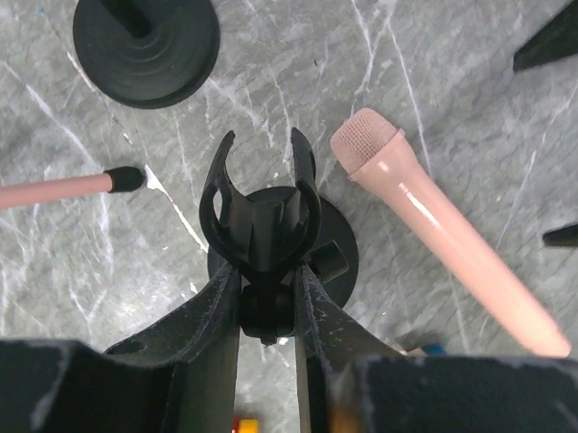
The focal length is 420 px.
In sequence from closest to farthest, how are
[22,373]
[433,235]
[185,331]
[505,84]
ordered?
1. [22,373]
2. [185,331]
3. [433,235]
4. [505,84]

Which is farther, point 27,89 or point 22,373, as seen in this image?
point 27,89

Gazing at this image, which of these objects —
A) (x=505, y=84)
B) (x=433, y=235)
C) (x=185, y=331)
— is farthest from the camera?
(x=505, y=84)

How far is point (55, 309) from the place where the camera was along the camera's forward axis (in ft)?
1.076

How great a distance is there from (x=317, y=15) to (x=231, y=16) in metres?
0.067

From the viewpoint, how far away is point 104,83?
0.312 m

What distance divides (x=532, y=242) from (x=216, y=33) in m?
0.294

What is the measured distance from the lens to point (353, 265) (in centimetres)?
31.9

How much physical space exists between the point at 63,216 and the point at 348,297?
0.234 metres

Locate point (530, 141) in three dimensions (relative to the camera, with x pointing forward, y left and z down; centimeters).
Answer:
(32.2, -18.9, -5.9)

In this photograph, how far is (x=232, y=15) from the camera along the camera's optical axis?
323 mm

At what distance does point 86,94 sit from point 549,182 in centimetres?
37.0

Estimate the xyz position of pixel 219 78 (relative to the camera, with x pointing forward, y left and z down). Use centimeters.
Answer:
(32.4, 5.4, -10.8)

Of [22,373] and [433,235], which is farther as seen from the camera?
[433,235]

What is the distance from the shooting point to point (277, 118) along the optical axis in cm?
32.4

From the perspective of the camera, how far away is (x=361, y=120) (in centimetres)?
28.2

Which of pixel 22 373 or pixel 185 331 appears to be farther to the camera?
pixel 185 331

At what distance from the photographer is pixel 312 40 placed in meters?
0.323

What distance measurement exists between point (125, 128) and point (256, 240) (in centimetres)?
23.6

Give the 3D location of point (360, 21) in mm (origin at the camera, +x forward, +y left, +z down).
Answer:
(322, -56, -151)

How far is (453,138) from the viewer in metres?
0.323

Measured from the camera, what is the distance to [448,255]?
0.295 m

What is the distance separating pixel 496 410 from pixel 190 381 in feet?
0.144
